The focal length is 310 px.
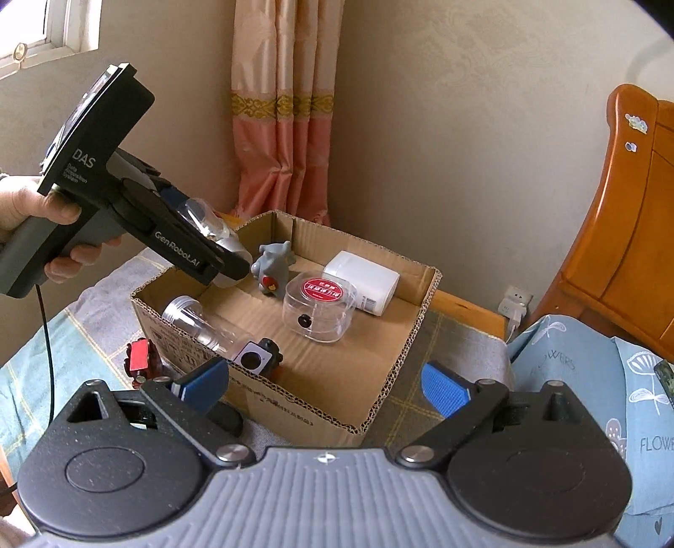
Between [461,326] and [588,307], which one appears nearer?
[461,326]

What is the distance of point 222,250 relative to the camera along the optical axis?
0.214 m

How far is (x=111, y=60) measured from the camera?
36.7 centimetres

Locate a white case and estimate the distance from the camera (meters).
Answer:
(362, 283), 0.373 meters

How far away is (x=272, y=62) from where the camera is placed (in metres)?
0.531

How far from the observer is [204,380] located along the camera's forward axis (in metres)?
0.106

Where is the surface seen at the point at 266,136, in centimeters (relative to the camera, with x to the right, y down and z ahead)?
(-14.0, -35.4, 65.8)

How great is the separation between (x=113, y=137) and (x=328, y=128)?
70.3 cm

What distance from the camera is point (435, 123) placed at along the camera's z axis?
748 mm

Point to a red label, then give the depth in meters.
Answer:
(322,289), 0.343 meters

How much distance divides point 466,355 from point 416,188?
0.651 metres

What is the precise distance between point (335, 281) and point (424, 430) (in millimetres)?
193

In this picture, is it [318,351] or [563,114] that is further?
[563,114]

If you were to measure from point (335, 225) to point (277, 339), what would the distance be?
2.696 ft

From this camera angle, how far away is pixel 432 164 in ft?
2.680

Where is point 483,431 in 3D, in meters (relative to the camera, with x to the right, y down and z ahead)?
(0.040, 0.037, 0.068)

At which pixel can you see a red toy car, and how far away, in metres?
(141, 363), 0.250 metres

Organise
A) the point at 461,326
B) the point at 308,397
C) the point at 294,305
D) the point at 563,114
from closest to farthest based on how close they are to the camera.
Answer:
1. the point at 308,397
2. the point at 294,305
3. the point at 461,326
4. the point at 563,114

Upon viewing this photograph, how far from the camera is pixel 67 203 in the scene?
0.437 ft

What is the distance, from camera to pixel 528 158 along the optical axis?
25.73 inches

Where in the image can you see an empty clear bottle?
(198, 321)

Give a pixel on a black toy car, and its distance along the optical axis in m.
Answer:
(261,358), 0.257 m
